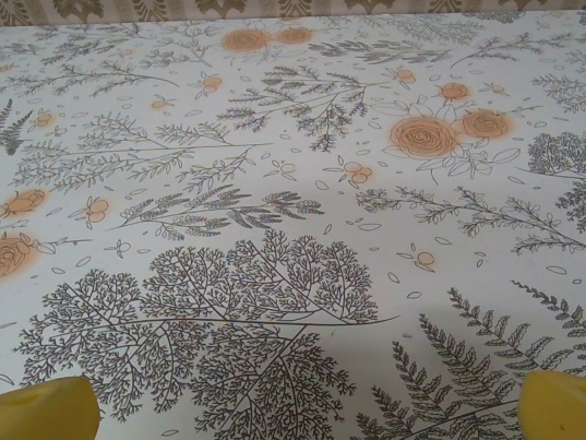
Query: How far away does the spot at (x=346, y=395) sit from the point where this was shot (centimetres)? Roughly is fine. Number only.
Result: 16
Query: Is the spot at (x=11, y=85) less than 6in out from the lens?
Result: no
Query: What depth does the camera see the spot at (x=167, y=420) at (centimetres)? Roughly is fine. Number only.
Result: 16
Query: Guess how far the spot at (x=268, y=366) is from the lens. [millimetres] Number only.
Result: 170
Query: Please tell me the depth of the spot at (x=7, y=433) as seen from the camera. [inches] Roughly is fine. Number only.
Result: 3
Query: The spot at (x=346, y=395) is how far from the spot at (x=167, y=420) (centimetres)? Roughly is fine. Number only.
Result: 7
